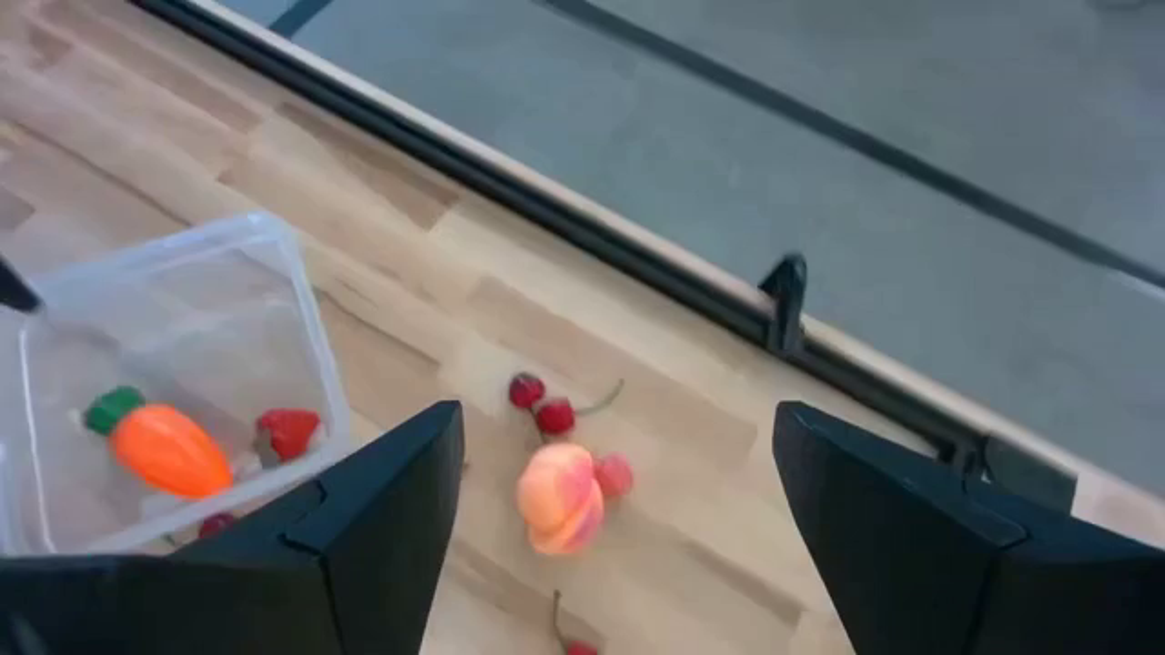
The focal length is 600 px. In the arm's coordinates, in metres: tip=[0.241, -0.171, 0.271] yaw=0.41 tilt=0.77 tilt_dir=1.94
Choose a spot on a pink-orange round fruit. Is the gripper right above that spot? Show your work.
Pink-orange round fruit: at (557, 495)
Where the gripper would land: (580, 537)
Error right in the image ≈ -0.013 m
Error up in the image ≈ 0.022 m
Image right, in the arm's axes = (cos(yaw), sin(yaw)) = (cos(0.41), sin(0.41)) = (0.917, 0.399)
Image up, in the arm's axes = (-sin(yaw), cos(yaw)) = (-0.399, 0.917)
Move = error right × image right + error up × image up = -0.013 × (0.917, 0.399) + 0.022 × (-0.399, 0.917) = (-0.021, 0.015) m
Target = tip + move = (0.241, -0.171) + (-0.021, 0.015) = (0.220, -0.156) m
Length of the move = √((-0.021)² + 0.015²) = 0.026 m
Lined up (within 0.02 m)? 0.026 ≥ 0.02, so no
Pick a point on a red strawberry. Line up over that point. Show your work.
Red strawberry: at (288, 432)
Where the gripper would land: (580, 537)
Error right in the image ≈ -0.185 m
Error up in the image ≈ 0.062 m
Image right, in the arm's axes = (cos(yaw), sin(yaw)) = (cos(0.41), sin(0.41)) = (0.917, 0.399)
Image up, in the arm's axes = (-sin(yaw), cos(yaw)) = (-0.399, 0.917)
Move = error right × image right + error up × image up = -0.185 × (0.917, 0.399) + 0.062 × (-0.399, 0.917) = (-0.194, -0.017) m
Target = tip + move = (0.241, -0.171) + (-0.194, -0.017) = (0.047, -0.188) m
Length of the move = √((-0.194)² + (-0.017)²) = 0.195 m
Lined up already (within 0.02 m)? 0.195 ≥ 0.02, so no
